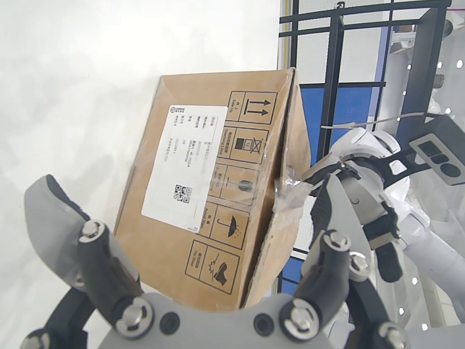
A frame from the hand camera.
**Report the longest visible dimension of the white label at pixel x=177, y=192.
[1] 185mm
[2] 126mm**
2

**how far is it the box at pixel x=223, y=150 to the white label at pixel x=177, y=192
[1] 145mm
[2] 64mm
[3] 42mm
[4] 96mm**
2

